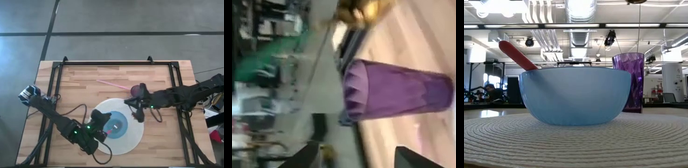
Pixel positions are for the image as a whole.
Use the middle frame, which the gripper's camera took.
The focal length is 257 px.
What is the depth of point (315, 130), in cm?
365.6
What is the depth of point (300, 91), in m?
5.19
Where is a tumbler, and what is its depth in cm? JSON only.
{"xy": [396, 93], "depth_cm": 34.7}
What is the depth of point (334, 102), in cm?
337.8
